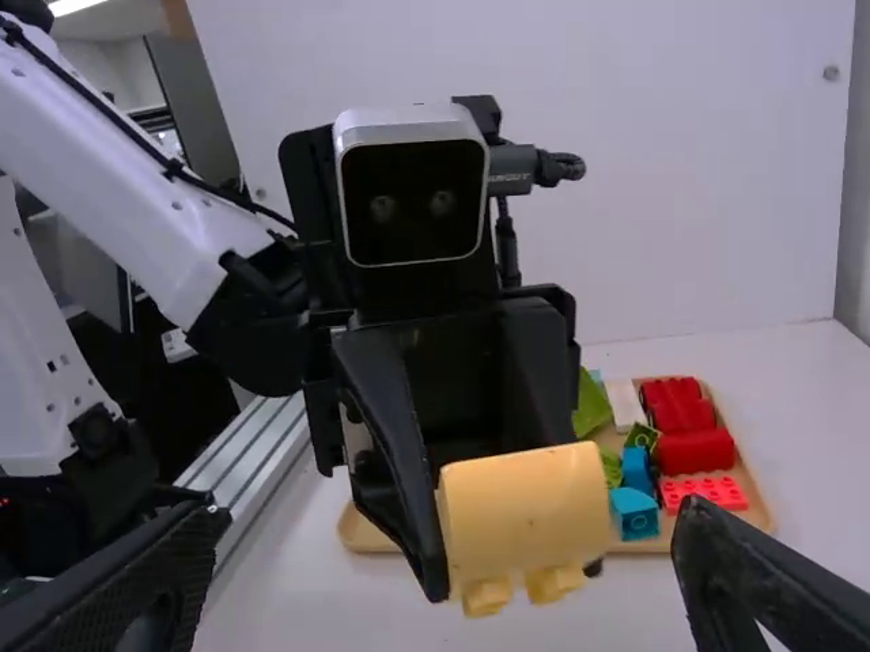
### Distance between end-effector fingertips and the yellow block at (529, 514)?
Right now, the yellow block at (529, 514) is 0.7 inches from the gripper tips.

